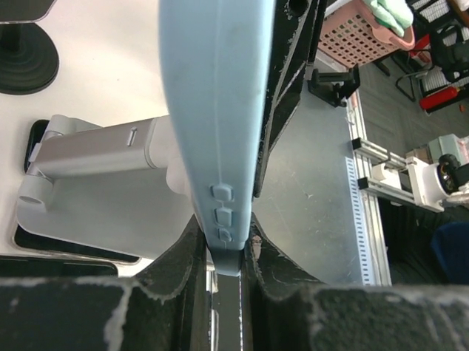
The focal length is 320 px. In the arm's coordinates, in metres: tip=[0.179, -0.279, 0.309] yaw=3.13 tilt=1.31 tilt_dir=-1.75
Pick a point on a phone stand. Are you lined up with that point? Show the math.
Phone stand: at (4, 55)
Where the gripper would land, going straight down: (90, 271)
Error right in the picture ≈ -0.139 m
Error up in the picture ≈ 0.244 m
Picture right, in the arm's axes = (cos(yaw), sin(yaw)) = (cos(3.13), sin(3.13)) = (-1.000, 0.012)
Picture up, in the arm's axes = (-sin(yaw), cos(yaw)) = (-0.012, -1.000)
Move = error right × picture right + error up × picture up = -0.139 × (-1.000, 0.012) + 0.244 × (-0.012, -1.000) = (0.136, -0.246) m
Goal = tip + move = (0.179, -0.279) + (0.136, -0.246) = (0.315, -0.525) m
Distance to move = √(0.136² + (-0.246)²) = 0.281 m
Lined up (within 0.02 m)? 0.281 ≥ 0.02, so no
